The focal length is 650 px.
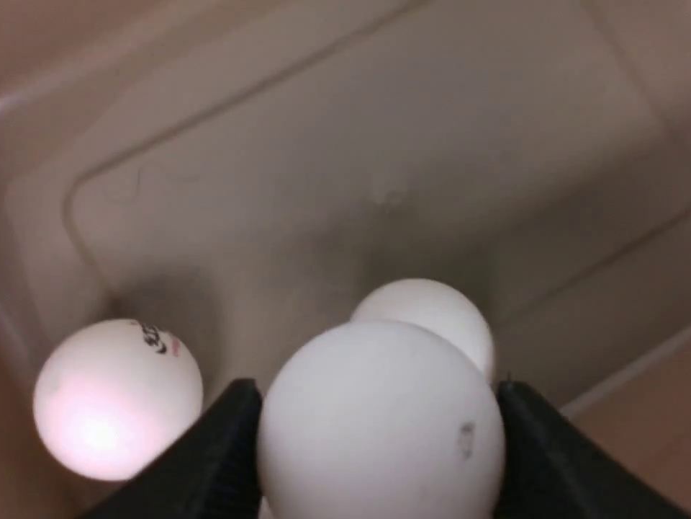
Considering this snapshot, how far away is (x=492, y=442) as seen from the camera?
0.102 meters

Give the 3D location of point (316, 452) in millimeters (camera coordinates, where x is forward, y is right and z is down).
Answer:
(100, -4, 30)

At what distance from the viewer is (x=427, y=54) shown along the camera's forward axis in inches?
8.42

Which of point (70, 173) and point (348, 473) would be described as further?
point (70, 173)

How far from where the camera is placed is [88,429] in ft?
0.497

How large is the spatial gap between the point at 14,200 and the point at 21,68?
38mm

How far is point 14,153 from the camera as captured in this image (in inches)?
7.89

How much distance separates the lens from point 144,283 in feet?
0.647

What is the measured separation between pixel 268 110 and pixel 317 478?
0.450ft

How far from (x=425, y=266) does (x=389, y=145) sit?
40mm

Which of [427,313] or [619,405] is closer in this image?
[427,313]

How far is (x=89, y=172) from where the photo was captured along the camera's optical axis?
0.660ft

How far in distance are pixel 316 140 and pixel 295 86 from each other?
0.062 feet

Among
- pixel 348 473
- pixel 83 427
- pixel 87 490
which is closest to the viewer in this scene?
pixel 348 473

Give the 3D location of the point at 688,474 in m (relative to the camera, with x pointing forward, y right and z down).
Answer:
(0.155, 0.083, 0.052)

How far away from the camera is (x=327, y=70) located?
21.1cm

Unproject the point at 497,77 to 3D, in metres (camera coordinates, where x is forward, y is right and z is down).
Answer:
(0.214, 0.050, -0.060)

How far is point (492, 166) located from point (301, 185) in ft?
0.203

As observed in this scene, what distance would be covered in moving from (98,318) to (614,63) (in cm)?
18.5

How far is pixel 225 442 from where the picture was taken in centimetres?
9.4

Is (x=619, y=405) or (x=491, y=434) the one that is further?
(x=619, y=405)

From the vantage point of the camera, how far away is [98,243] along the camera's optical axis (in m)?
0.198

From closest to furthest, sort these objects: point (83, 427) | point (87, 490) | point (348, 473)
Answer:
1. point (348, 473)
2. point (83, 427)
3. point (87, 490)
